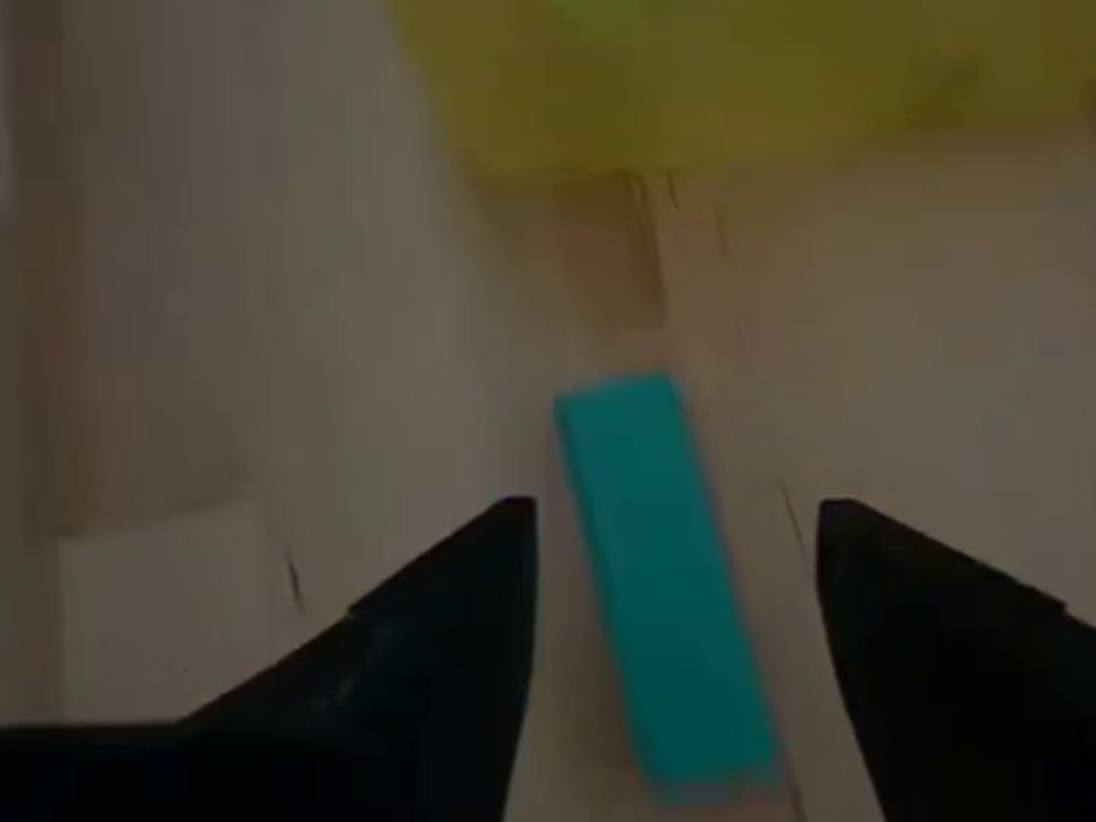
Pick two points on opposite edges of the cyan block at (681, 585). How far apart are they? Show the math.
Actual size ≈ 2.5 cm
Edge pixels: (598, 606), (728, 574)
Size in pixels = sqrt((728 - 598)^2 + (606 - 574)^2) = 134 px
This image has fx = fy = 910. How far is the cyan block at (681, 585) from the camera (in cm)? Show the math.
Depth = focal length * actual size / size in pixels = 910 * 2.5 / 134 = 17.0 cm
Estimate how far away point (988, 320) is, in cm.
20.0
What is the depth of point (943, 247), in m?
0.20
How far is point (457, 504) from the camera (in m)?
0.19
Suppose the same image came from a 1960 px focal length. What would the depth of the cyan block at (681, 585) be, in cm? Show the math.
Depth = focal length * actual size / size in pixels = 1960 * 2.5 / 134 = 36.6 cm
